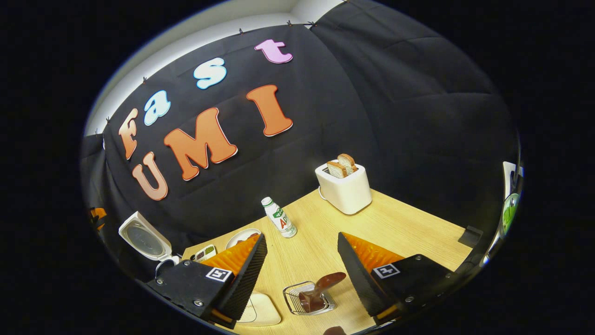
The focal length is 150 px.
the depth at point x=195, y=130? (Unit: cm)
Looks like 60.2 cm.
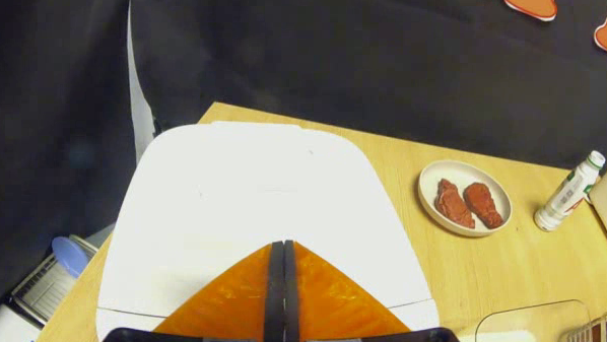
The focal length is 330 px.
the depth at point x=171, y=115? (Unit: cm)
Looks like 93.5 cm.
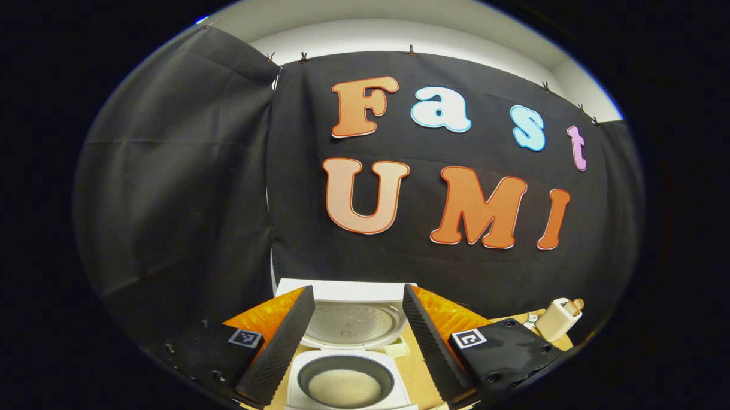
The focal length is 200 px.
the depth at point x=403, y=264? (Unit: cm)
Looks like 69.8 cm.
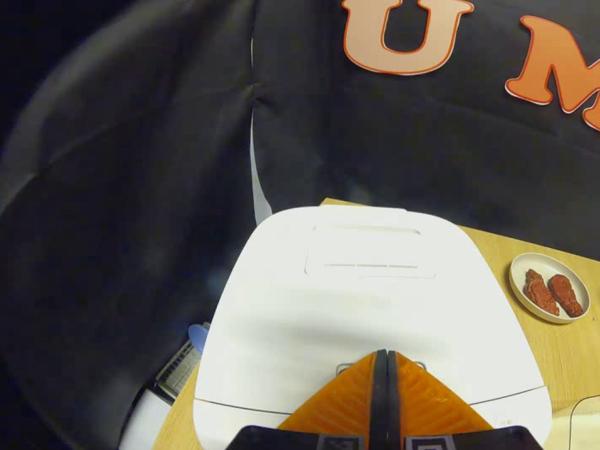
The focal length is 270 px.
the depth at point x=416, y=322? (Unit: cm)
Looks like 16.0 cm.
